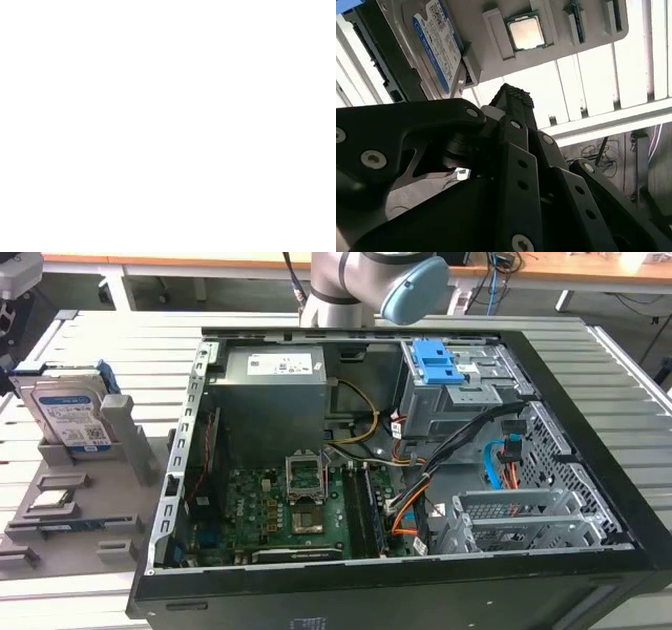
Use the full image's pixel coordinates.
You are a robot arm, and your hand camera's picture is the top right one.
please estimate depth for the small square silver chip seen at [524, 32]
Tell me briefly.
29.3 cm or so.
How far away does the disk seen at [418, 33] sit from the point where this was shot? Tell me briefly.
The depth is 18.8 cm.
Which of these two is further from the camera: the spot at pixel [477, 229], the spot at pixel [373, 71]? Tell me briefly.
The spot at pixel [373, 71], I'd say.
does the spot at pixel [518, 53] sit closer to the lens than the spot at pixel [500, 143] does
no
Checking: how far is the spot at pixel [504, 174] from my camera right now? Tell me briefly.
I'd say 8.5 cm.
